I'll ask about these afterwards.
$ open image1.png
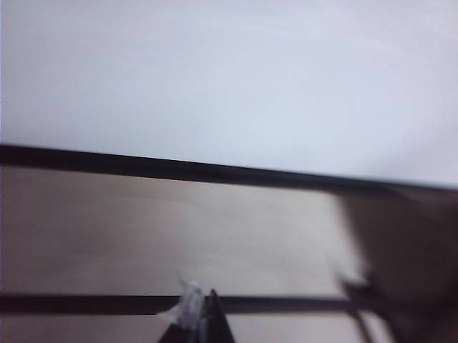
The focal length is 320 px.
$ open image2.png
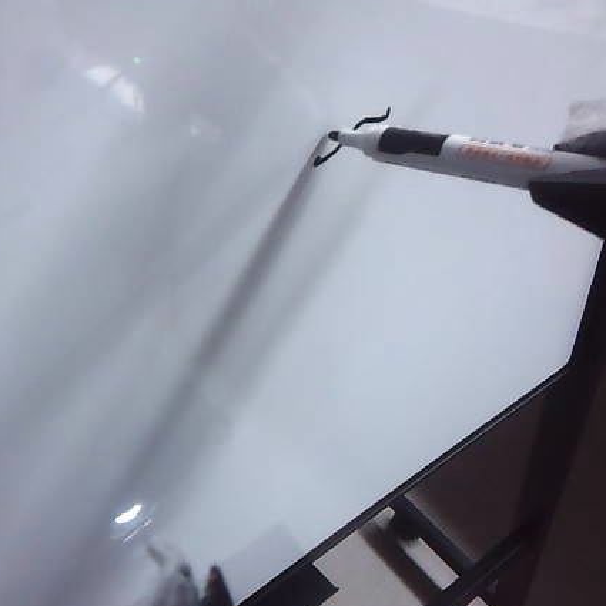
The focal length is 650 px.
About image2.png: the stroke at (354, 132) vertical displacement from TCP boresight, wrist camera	up: 0.02 m
